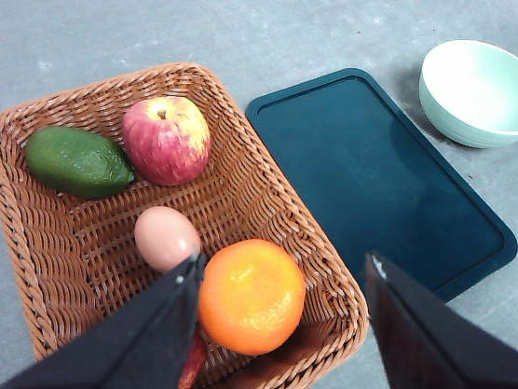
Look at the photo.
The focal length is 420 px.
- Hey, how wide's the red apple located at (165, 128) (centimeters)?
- ~6.8 centimeters.
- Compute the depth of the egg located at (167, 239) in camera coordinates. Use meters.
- ~0.316 meters.
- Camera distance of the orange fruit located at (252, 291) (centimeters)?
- ~28.1 centimeters.
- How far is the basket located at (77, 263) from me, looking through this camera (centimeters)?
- ~33.2 centimeters.
